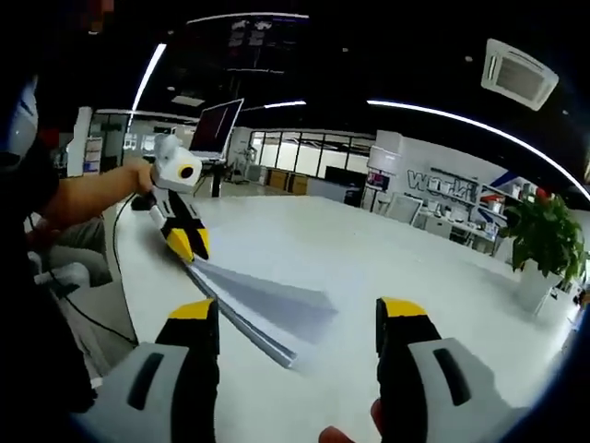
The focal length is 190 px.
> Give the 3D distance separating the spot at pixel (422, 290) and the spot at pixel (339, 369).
26.8cm
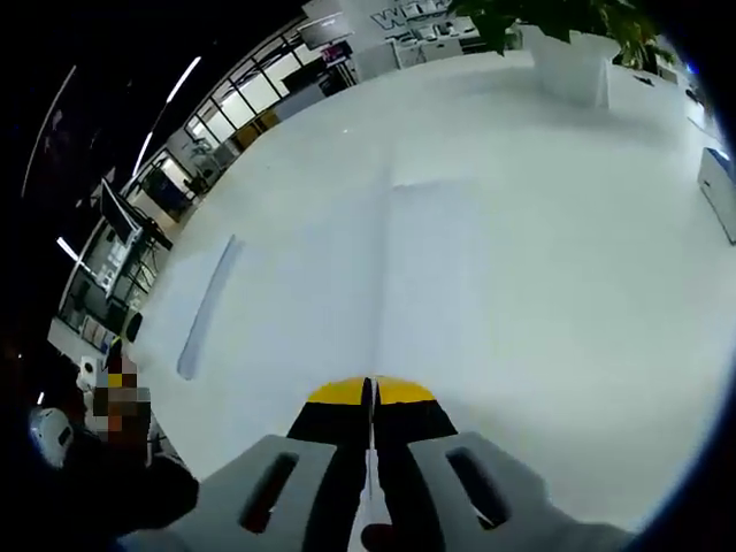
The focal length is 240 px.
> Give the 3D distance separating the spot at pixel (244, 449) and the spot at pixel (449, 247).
23.2cm
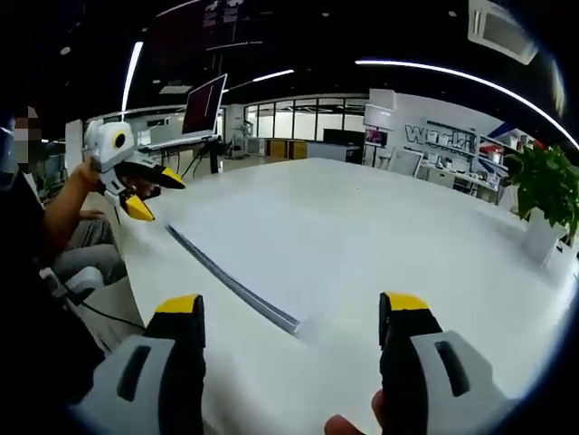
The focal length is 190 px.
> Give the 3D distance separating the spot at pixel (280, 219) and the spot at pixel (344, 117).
576.6cm
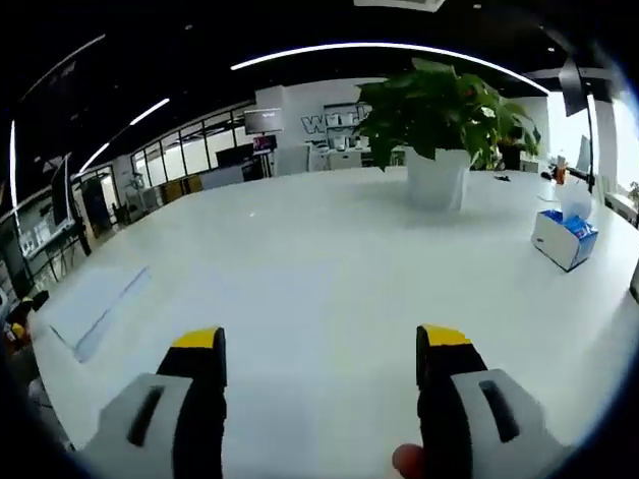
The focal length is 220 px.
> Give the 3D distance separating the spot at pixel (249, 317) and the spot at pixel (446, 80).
44.4cm
